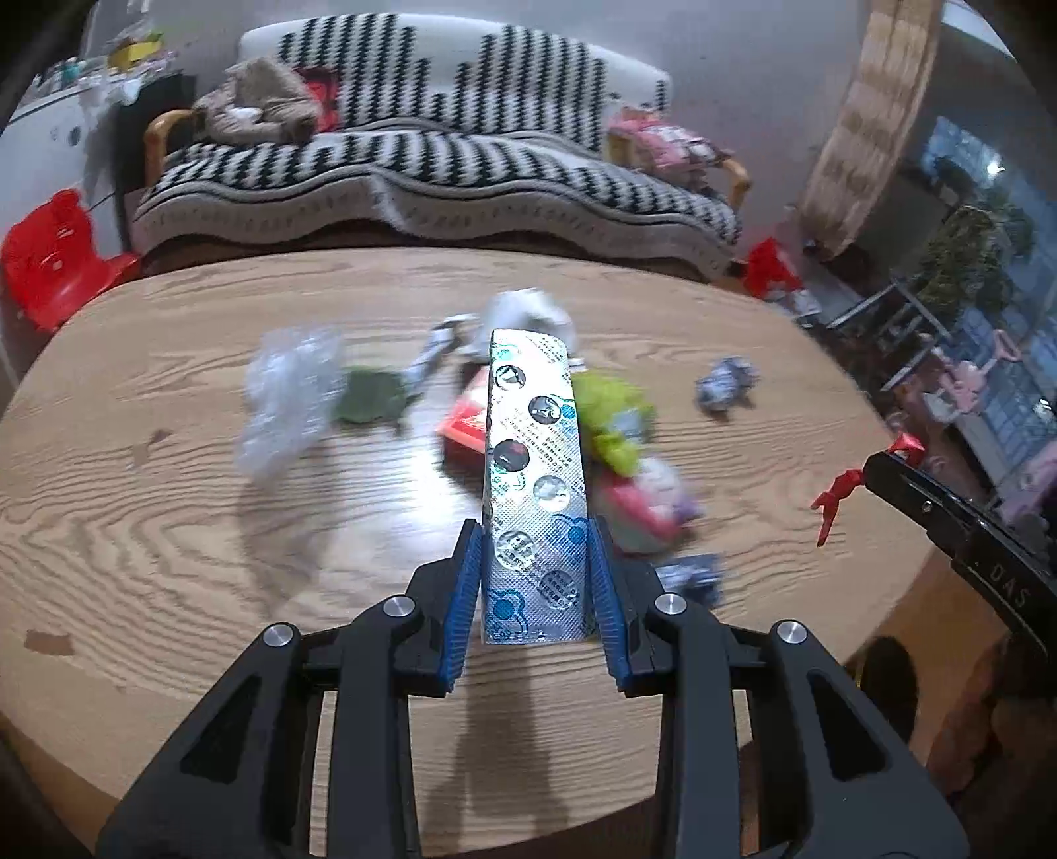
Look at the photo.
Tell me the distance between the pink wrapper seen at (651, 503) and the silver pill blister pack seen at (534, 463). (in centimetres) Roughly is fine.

Best guess: 12cm.

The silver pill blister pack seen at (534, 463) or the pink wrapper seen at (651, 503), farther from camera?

I think the pink wrapper.

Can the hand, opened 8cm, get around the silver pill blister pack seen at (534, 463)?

Yes

